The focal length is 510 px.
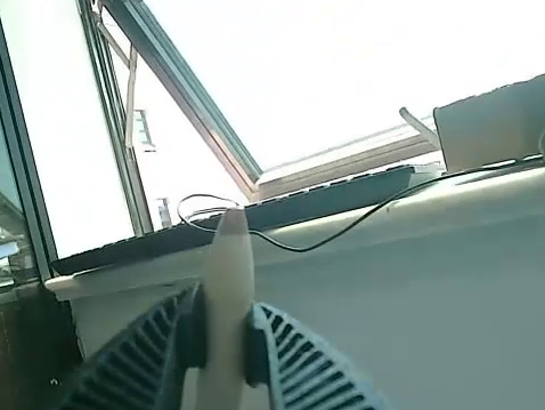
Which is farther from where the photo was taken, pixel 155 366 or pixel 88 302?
pixel 88 302

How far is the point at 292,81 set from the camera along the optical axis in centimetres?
85.9

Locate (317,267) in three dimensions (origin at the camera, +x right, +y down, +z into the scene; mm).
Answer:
(40, 56, 456)

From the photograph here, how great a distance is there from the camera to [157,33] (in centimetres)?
87.0

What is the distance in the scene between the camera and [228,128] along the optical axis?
3.114 feet

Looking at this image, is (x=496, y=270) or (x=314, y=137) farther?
(x=314, y=137)

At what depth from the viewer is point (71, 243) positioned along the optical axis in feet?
2.38

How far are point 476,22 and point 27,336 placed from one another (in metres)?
0.73

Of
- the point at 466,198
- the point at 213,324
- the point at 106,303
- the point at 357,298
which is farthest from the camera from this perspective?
the point at 106,303

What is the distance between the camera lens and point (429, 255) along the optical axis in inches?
15.66

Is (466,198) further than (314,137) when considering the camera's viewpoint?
No

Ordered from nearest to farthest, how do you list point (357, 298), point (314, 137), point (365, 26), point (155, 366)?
point (155, 366) < point (357, 298) < point (365, 26) < point (314, 137)

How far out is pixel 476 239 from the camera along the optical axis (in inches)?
14.80

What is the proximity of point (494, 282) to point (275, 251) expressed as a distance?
0.555 feet

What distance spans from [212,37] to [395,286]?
0.61 m

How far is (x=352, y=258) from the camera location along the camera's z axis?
436 mm

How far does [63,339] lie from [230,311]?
0.66 metres

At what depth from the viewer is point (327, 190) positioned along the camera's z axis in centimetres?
42.0

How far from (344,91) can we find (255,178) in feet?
0.84

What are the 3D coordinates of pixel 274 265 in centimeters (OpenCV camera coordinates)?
(0.2, 5.7, 48.4)

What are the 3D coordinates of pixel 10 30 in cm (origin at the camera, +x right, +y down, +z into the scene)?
(-36.5, -24.4, 71.2)

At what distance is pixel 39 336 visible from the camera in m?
0.69

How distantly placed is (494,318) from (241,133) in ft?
2.18
